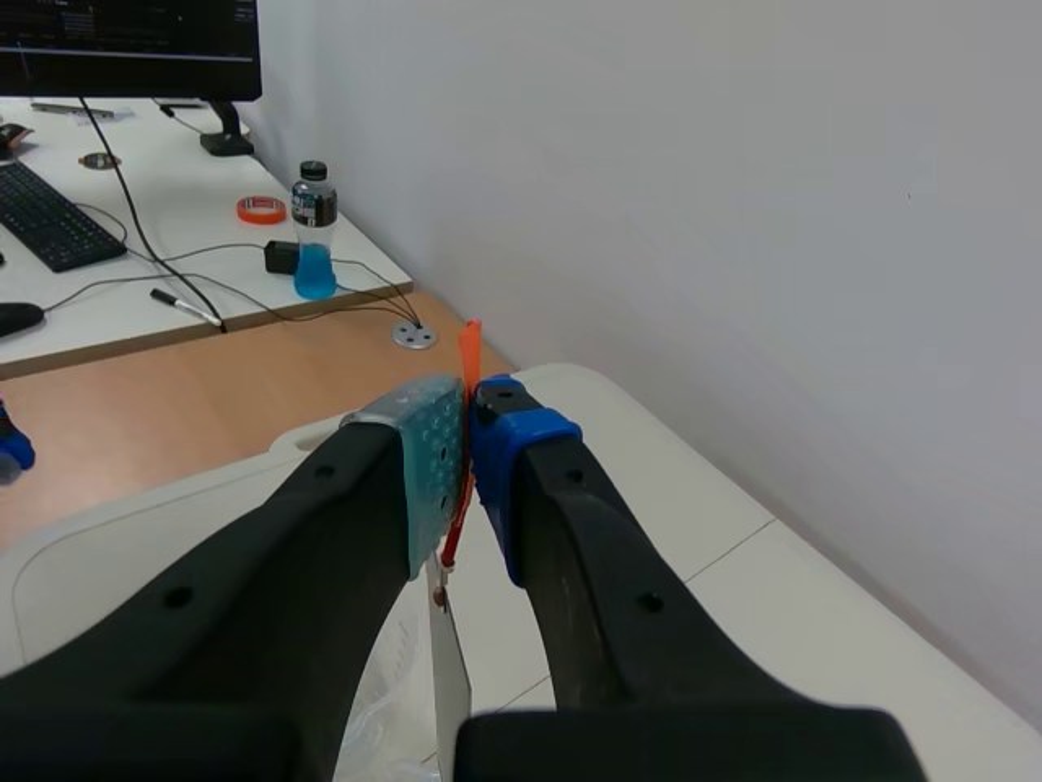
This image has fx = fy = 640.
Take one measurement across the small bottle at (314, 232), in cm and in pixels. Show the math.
True span ≈ 22.5 cm
Edge pixels: (314, 162), (314, 298)
Span in pixels = 298 - 162 = 136 px
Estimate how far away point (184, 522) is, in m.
0.460
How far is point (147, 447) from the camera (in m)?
0.773
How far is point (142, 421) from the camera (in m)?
0.801
